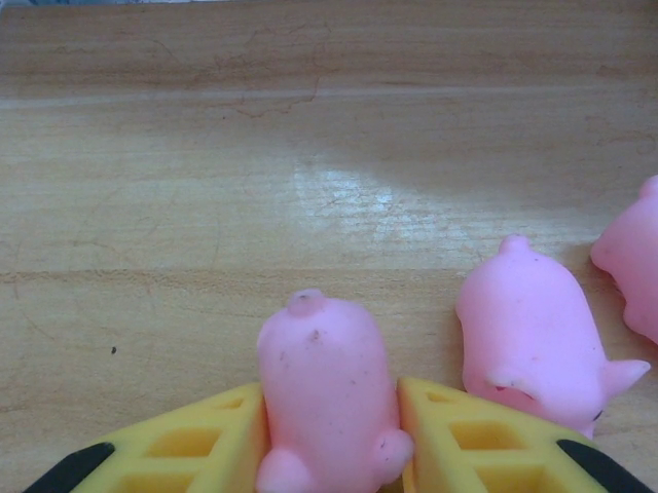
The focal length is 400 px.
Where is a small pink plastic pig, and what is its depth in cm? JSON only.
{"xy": [339, 441], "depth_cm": 7.7}
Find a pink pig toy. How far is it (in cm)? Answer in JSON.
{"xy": [536, 359], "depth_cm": 8.3}
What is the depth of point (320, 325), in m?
0.082
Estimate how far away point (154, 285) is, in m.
0.121
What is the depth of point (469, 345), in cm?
9.8
